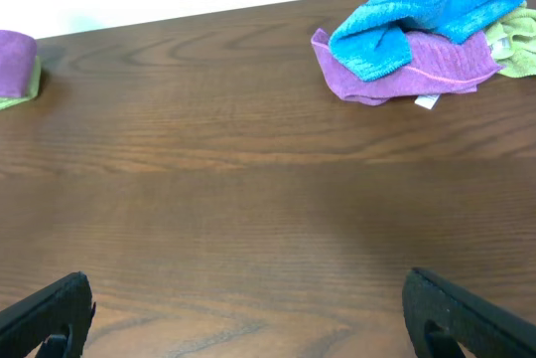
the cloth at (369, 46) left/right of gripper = right
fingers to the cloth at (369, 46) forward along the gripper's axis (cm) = 33.4
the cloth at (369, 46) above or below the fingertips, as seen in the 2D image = above
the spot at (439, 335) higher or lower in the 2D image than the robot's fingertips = lower
